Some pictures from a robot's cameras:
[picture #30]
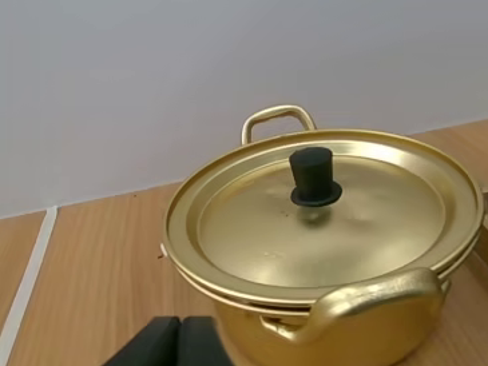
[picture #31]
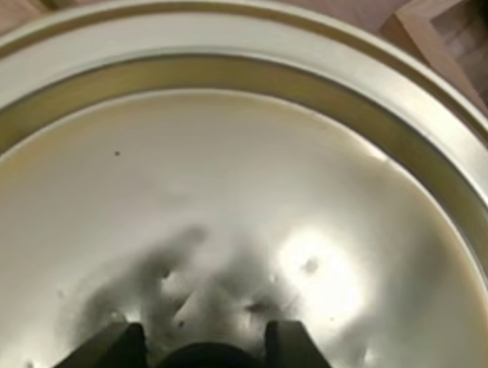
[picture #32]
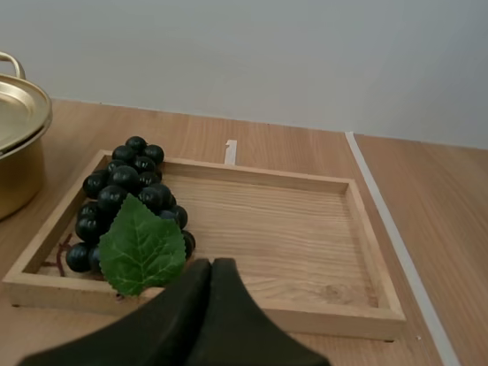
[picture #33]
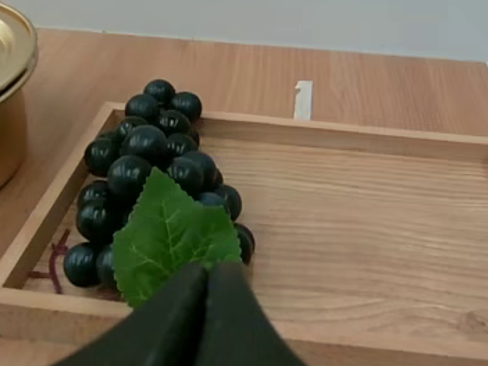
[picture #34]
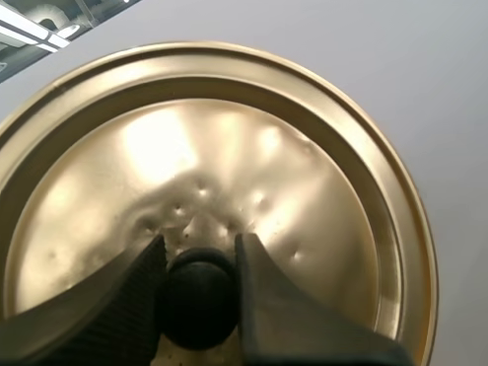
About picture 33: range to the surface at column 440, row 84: 429 mm
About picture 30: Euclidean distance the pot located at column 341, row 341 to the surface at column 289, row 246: 51 mm
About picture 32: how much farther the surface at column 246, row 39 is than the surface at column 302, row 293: 166 mm
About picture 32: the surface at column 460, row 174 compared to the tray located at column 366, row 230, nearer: the tray located at column 366, row 230
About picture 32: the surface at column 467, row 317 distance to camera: 258 mm
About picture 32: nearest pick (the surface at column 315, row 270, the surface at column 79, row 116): the surface at column 315, row 270
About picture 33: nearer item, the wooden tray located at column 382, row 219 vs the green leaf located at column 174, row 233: the green leaf
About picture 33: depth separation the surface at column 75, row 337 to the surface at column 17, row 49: 61 mm
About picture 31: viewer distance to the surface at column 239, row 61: 139 mm
